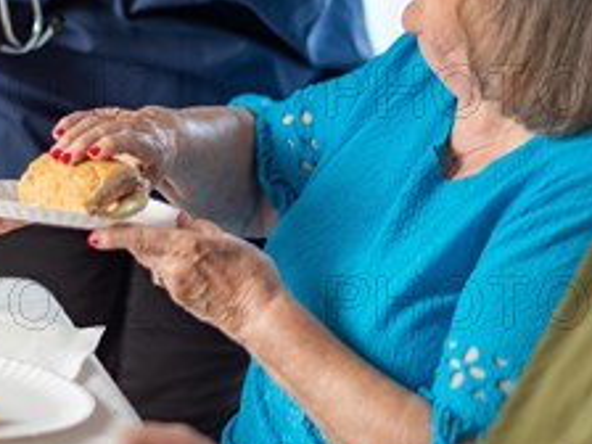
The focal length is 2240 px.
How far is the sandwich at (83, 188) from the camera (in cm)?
217.2
